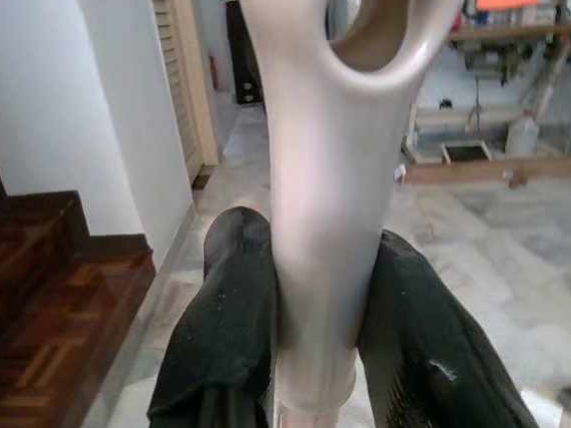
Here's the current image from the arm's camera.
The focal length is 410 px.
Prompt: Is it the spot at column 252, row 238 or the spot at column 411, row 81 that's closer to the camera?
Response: The spot at column 411, row 81

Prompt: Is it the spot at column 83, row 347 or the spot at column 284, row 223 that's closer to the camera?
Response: The spot at column 284, row 223

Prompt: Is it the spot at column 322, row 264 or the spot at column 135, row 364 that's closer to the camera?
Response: The spot at column 322, row 264

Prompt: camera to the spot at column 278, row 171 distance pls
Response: 6.7 cm

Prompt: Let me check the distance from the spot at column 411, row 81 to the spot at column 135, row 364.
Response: 118.7 cm

